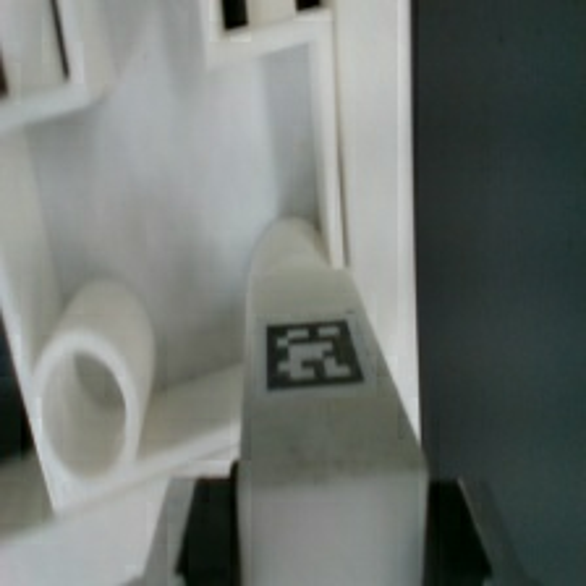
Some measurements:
In the real scene, point x=372, y=315 and point x=119, y=435 are separated by 9.7 centimeters, point to point.
The distance between the lens and point x=48, y=427 is 14.3 centimeters.
From the camera's viewpoint, the closer of point x=349, y=482 and point x=372, y=315 is point x=349, y=482.
